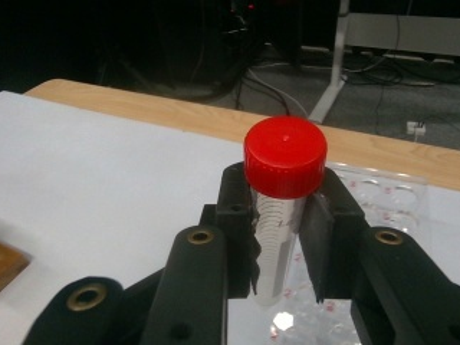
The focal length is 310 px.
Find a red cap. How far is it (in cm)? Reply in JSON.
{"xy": [285, 143], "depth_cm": 7.0}
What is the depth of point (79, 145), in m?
0.419
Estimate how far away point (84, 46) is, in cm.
146.6
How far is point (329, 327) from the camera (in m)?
0.155
